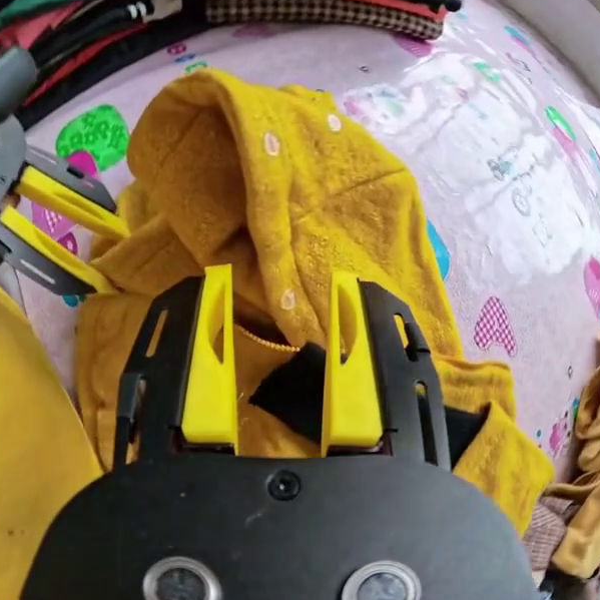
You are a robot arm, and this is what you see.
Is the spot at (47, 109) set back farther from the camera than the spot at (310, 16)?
no

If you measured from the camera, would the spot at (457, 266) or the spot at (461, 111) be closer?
the spot at (457, 266)

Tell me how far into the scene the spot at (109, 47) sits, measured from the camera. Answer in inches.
12.2 inches

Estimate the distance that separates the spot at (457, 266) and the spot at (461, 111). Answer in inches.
13.5 inches

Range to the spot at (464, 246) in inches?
14.6 inches

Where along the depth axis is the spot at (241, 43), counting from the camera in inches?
14.8 inches

